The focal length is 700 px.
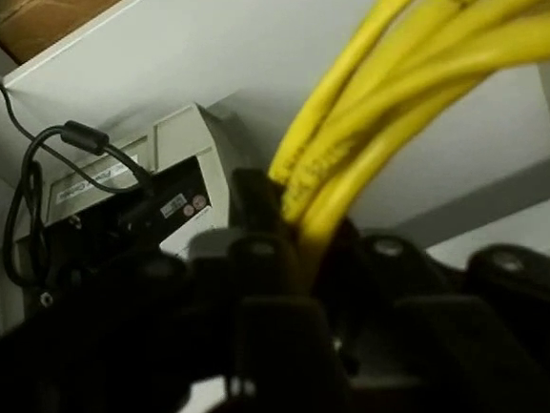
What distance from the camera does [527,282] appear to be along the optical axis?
124 millimetres

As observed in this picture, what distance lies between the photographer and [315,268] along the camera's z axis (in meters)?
0.141

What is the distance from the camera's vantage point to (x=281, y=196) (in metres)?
0.154

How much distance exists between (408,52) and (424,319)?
0.053 meters

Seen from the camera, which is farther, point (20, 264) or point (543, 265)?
point (20, 264)

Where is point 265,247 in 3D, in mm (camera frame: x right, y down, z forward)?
(-2, 7, 128)

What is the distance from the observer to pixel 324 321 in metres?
0.102

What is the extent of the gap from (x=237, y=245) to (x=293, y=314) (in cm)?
3.1

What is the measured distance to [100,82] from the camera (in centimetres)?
55.8

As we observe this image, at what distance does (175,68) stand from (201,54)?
2.4cm

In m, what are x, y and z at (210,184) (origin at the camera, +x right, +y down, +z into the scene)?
(-0.048, -0.016, 0.508)

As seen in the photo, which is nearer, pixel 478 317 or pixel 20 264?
pixel 478 317

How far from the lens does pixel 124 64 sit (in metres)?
0.550

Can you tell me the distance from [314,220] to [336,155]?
1.4 centimetres

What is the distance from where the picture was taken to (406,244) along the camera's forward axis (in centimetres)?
13.5

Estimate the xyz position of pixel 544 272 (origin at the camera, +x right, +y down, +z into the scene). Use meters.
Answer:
(0.045, 0.011, 0.128)

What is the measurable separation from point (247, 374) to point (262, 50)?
48.6cm

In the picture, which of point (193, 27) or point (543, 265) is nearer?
point (543, 265)

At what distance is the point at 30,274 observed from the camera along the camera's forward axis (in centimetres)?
54.2

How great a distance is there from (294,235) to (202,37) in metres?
0.423

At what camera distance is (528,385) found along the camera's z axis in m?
0.091
